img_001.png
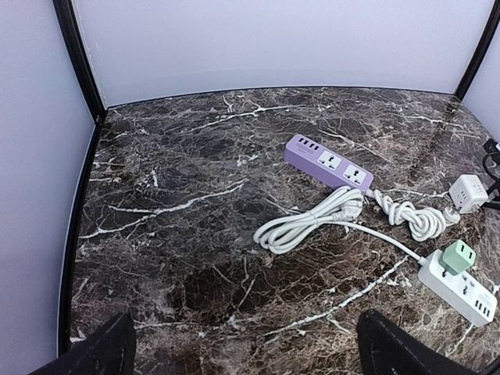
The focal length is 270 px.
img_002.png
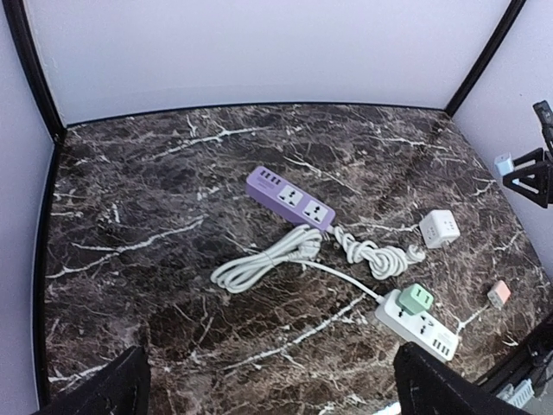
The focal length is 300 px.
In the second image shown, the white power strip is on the right.
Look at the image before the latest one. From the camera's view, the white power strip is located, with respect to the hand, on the right.
